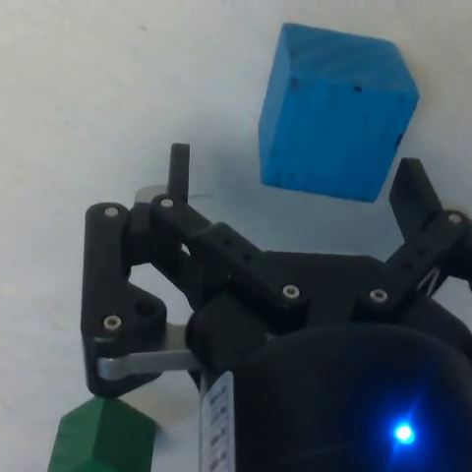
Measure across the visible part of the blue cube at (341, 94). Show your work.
Physical span ≈ 6.8 cm
Endpoints: (323, 195), (352, 34)
Span in the image = sqrt((352 - 323)^2 + (195 - 34)^2) = 164 px
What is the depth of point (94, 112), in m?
0.278
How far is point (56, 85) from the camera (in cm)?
27.0
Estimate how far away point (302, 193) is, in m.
0.305
